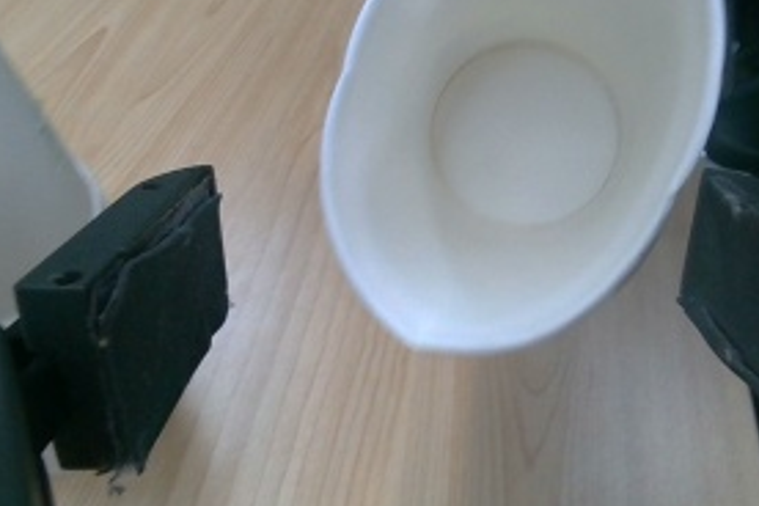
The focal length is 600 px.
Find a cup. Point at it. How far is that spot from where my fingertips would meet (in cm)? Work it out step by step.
Where the fingertips would meet: pixel (471, 219), depth ≈ 11.2 cm
Cup: pixel (526, 94), depth ≈ 15.4 cm
Ahead = object depth - fingertip depth = 15.4 - 11.2 = 4.2 cm
Right of the fingertips ≈ 1.8 cm
Down from the fingertips ≈ -3.1 cm
Total distance = √(ahead² + right² + down²) = √(4.2² + 1.8² + (-3.1)²) = 5.5 cm
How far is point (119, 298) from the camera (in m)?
0.072
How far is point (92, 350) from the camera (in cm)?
7.0
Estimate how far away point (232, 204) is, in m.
0.301
